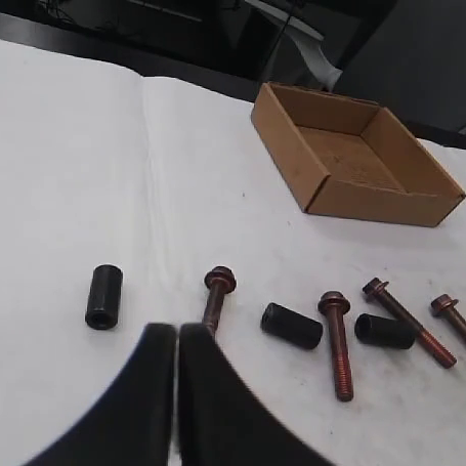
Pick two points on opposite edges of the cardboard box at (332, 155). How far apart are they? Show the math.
Physical size ≈ 17.0 cm
Edge pixels: (265, 143), (452, 178)
Size in the image = √((452 − 265)² + (178 − 143)²) = 190 px
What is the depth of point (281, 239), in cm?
38.1
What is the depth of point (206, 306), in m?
0.301
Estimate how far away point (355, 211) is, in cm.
43.0
